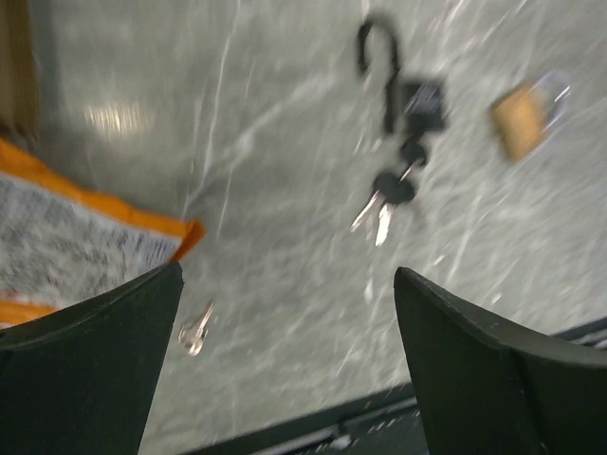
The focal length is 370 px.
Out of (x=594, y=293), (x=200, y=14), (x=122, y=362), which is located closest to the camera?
(x=122, y=362)

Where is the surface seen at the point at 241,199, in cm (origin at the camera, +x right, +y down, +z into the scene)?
(-5.0, -2.5, 30.3)

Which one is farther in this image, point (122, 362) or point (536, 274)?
point (536, 274)

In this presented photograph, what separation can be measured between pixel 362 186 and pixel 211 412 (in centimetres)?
24.4

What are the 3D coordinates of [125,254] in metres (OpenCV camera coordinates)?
(-0.103, 0.014, 0.216)

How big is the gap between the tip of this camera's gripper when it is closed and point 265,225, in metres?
0.168

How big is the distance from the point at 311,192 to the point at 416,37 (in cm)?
17.4

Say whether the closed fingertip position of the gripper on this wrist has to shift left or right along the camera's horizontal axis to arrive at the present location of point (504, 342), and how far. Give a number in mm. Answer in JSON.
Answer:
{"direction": "right", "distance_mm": 47}

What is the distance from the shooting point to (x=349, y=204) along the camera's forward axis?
34.0cm

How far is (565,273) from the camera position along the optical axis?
18.83 inches

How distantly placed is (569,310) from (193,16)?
56.0 centimetres

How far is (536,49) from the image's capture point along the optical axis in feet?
1.290

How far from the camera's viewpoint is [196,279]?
300mm

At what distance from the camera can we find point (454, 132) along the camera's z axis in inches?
14.62

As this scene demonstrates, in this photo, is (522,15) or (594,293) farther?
(594,293)

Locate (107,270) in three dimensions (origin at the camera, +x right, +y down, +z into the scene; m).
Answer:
(-0.113, 0.024, 0.215)

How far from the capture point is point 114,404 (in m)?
0.097

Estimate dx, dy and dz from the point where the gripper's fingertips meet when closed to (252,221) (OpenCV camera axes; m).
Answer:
(-0.035, -0.025, 0.160)

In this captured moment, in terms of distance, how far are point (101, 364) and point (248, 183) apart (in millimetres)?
223

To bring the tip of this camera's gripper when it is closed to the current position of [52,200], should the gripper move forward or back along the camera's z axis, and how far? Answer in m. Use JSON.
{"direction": "forward", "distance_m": 0.043}

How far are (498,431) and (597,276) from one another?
1.859 feet

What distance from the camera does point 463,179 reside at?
38.6 cm

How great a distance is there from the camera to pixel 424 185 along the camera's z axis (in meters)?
0.369

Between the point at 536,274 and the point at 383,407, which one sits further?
the point at 536,274

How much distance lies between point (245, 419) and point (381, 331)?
157 millimetres

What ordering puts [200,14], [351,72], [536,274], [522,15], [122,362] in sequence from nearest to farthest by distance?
1. [122,362]
2. [200,14]
3. [351,72]
4. [522,15]
5. [536,274]

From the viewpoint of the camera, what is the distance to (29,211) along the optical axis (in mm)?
191
